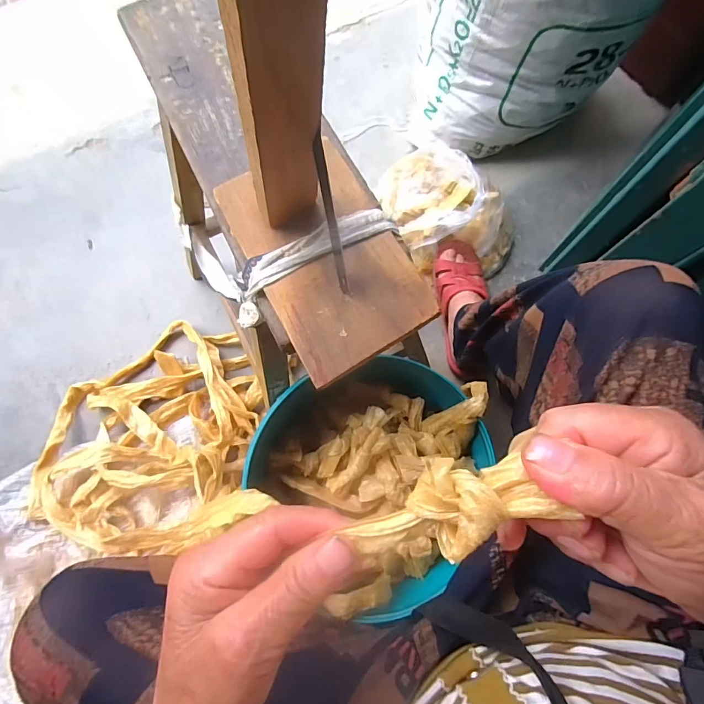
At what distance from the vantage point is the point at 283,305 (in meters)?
0.294

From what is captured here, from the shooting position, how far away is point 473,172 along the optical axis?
65.4 centimetres

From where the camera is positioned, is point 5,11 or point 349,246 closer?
point 349,246

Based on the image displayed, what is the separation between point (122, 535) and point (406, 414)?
413 millimetres

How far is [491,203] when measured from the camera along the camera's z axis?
720mm

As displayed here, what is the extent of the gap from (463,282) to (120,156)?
72.3cm

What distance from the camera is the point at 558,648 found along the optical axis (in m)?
0.293

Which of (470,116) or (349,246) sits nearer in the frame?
(349,246)

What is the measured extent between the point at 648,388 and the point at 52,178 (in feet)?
3.415

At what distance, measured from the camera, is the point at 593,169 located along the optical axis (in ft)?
2.826

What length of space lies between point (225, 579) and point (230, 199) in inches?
9.98

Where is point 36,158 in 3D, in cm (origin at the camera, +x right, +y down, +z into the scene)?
(-64.4, -39.5, 86.0)

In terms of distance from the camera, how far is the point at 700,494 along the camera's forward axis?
142 mm

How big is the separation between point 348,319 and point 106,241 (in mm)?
720

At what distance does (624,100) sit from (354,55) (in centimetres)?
59.0

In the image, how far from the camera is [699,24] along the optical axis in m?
0.804

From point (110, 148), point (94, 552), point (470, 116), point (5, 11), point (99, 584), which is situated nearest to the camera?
point (99, 584)

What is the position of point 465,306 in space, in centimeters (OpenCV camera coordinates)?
(17.8, -7.1, 66.0)

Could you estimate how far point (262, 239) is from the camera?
12.16 inches

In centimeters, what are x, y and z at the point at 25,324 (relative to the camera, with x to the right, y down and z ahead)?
(-59.2, -5.0, 76.3)

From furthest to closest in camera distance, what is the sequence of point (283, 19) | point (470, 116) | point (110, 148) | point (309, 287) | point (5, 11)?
point (5, 11)
point (110, 148)
point (470, 116)
point (309, 287)
point (283, 19)

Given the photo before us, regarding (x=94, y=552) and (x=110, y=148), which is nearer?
(x=94, y=552)

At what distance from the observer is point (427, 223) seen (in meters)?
0.737
